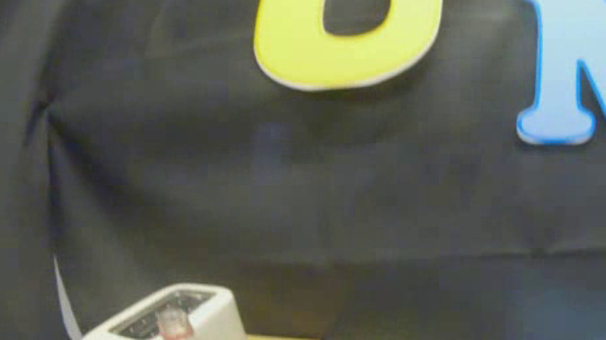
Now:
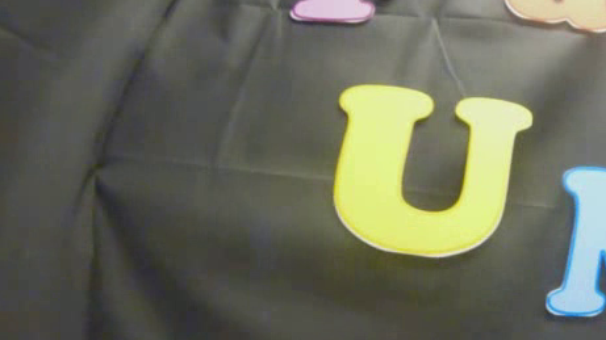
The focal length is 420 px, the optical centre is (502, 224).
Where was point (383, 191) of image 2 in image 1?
[303, 29]
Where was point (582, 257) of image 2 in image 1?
[555, 69]
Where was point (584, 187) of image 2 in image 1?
out of view
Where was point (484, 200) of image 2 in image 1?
[416, 13]
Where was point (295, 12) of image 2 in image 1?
out of view
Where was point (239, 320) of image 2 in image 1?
[182, 208]
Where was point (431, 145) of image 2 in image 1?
out of view
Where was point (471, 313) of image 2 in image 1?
[424, 153]
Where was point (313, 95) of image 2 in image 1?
out of view
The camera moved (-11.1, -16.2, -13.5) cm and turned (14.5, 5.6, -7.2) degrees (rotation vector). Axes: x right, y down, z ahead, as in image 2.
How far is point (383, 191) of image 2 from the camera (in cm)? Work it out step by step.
Same point in image 1: (303, 29)
Lens distortion: too large to triangulate
Estimated depth ≈ 70.1 cm
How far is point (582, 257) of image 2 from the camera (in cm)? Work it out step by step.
Same point in image 1: (555, 69)
Lens distortion: too large to triangulate
Estimated depth ≈ 76.6 cm
